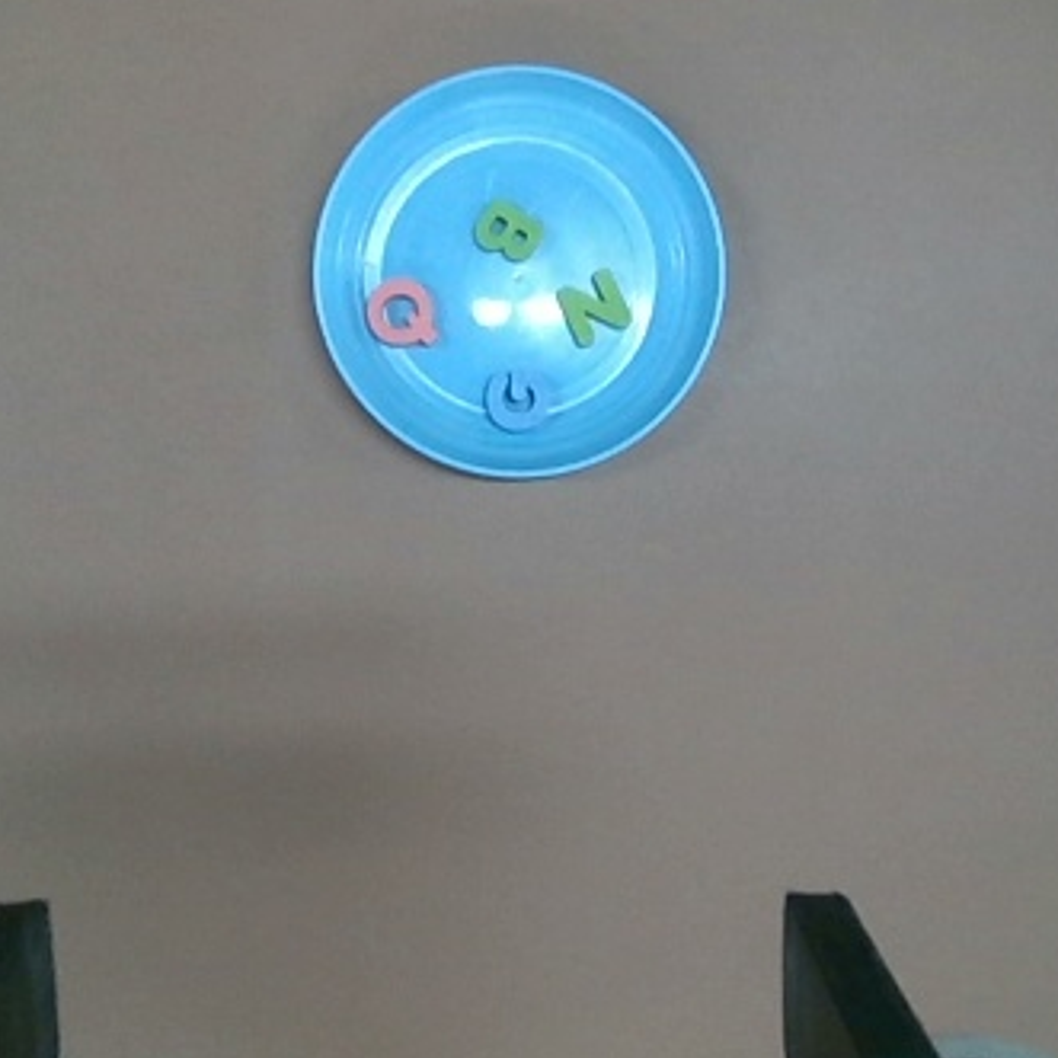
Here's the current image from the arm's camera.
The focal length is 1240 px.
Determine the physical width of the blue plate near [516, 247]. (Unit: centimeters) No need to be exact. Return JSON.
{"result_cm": 20}

